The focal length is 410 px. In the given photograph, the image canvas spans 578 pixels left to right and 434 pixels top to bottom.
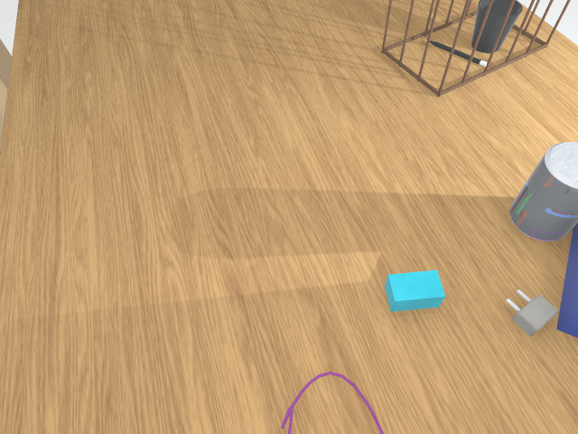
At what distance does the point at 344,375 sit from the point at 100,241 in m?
0.363

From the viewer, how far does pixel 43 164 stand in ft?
2.125

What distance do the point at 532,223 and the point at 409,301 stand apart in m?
0.196

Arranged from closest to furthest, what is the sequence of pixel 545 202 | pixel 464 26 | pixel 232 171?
pixel 545 202
pixel 232 171
pixel 464 26

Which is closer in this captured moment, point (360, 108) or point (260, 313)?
point (260, 313)

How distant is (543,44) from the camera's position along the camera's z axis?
76.2 cm

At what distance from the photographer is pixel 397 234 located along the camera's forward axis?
1.783 ft

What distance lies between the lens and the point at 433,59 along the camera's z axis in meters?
0.763

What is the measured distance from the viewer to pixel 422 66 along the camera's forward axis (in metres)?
0.703

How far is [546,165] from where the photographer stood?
1.520 feet

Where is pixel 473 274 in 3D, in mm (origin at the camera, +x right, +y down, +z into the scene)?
(228, 71, 505)

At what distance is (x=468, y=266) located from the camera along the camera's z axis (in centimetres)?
51.2

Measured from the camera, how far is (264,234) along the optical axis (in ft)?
1.813

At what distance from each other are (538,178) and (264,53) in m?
0.539

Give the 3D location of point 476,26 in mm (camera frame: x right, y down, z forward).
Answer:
(341, -346, 747)

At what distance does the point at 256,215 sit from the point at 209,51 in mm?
415

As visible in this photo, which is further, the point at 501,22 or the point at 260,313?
the point at 501,22
